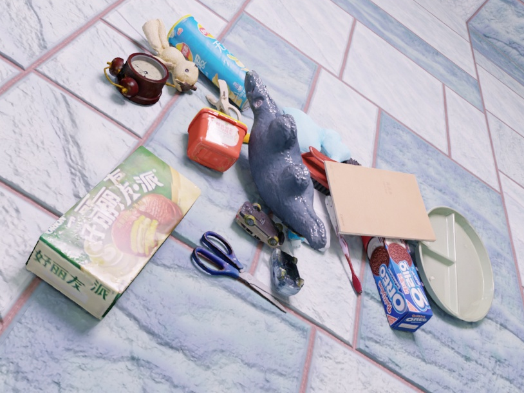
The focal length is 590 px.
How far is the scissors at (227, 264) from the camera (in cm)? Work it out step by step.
Opposite edges: (190, 257), (286, 311)
True size parallel to the image plane ≈ 16.0 cm
Apparent size = √((286 - 190)² + (311 - 257)²) = 110 px
Distance from the camera = focal length × true size / apparent size = 590 × 16.0 / 110 = 85.8 cm
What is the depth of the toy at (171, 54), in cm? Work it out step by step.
Opposite edges: (152, 19), (194, 90)
True size parallel to the image plane ≈ 15.4 cm
Apparent size = √((194 - 152)² + (90 - 19)²) = 82 px
Distance from the camera = focal length × true size / apparent size = 590 × 15.4 / 82 = 110.8 cm
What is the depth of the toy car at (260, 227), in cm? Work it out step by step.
Opposite edges: (240, 206), (283, 243)
True size parallel to the image plane ≈ 9.0 cm
Apparent size = √((283 - 240)² + (243 - 206)²) = 57 px
Distance from the camera = focal length × true size / apparent size = 590 × 9.0 / 57 = 93.2 cm
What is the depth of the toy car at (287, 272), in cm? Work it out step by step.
Opposite edges: (286, 252), (286, 296)
True size parallel to the image plane ≈ 6.8 cm
Apparent size = 296 - 252 = 44 px
Distance from the camera = focal length × true size / apparent size = 590 × 6.8 / 44 = 91.2 cm
